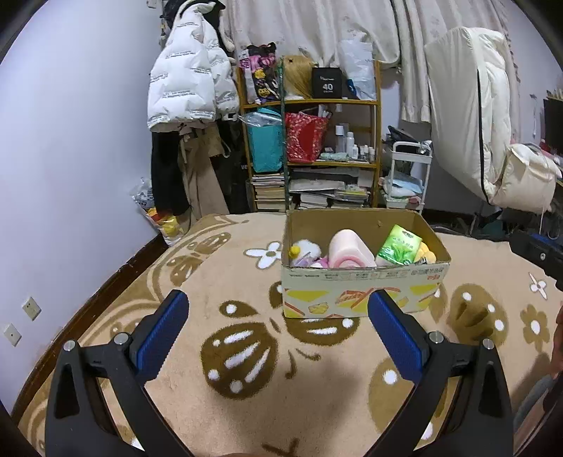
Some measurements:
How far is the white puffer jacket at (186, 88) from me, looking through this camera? about 0.672 m
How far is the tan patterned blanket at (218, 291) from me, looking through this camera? about 0.358 m
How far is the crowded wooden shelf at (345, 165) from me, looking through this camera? about 1.017 m
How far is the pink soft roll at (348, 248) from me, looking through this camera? about 0.256 m
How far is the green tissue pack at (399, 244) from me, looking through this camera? about 0.278 m
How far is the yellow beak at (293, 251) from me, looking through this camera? about 0.347 m
